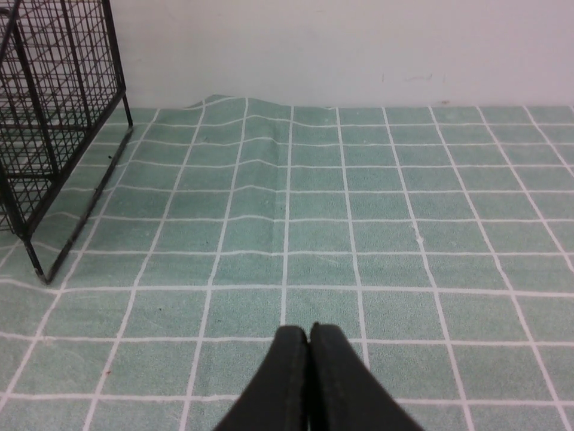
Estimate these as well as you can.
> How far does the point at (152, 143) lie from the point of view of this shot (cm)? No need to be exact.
roughly 51 cm
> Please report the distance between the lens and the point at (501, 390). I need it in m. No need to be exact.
roughly 0.29 m
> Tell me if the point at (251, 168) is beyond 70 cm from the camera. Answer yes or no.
no
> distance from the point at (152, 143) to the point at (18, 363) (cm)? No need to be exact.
roughly 26 cm
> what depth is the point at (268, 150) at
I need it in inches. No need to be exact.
roughly 19 in
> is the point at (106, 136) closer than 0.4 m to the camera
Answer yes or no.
no
